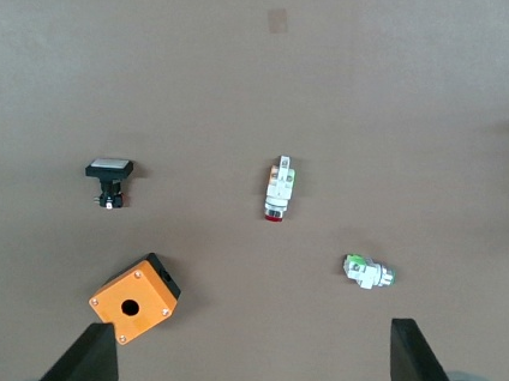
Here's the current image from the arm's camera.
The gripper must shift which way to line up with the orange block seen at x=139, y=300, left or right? Left
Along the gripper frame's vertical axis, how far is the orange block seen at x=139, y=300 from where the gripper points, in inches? Down by 5.8 in
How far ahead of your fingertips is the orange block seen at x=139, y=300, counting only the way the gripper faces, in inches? 15.2 in
